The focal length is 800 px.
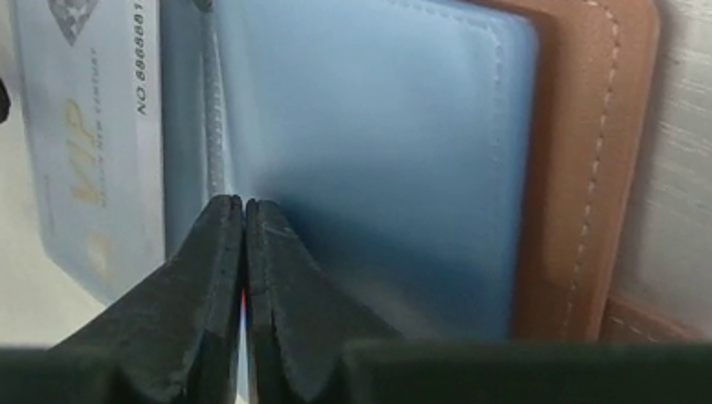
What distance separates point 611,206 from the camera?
0.103 m

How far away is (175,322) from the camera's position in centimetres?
8.6

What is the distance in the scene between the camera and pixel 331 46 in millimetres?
119

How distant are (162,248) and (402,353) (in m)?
0.135

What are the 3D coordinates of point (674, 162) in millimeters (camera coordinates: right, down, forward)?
(37, -5, 99)

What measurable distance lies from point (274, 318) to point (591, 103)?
4.6 cm

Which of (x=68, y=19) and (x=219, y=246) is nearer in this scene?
(x=219, y=246)

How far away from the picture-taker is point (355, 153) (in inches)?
4.85

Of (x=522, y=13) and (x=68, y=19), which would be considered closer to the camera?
(x=522, y=13)

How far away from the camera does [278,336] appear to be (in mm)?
84

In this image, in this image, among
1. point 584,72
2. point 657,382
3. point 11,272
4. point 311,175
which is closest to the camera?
point 657,382

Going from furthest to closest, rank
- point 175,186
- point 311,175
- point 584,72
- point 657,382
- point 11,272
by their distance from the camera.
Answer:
1. point 11,272
2. point 175,186
3. point 311,175
4. point 584,72
5. point 657,382

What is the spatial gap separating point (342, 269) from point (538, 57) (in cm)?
5.0

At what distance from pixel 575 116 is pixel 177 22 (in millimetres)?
73

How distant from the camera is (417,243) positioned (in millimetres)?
121

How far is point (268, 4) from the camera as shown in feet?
0.411

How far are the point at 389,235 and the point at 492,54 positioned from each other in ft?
0.115

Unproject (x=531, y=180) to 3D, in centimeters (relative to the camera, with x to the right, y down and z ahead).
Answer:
(2.3, -0.3, 10.8)

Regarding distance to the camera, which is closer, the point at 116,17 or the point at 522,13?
the point at 522,13

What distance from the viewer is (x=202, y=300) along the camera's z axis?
9.4 centimetres

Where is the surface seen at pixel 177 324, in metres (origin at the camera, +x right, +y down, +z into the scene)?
(-0.019, 0.013, 0.086)

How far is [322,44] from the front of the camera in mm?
120

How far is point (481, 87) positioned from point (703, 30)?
0.026 metres
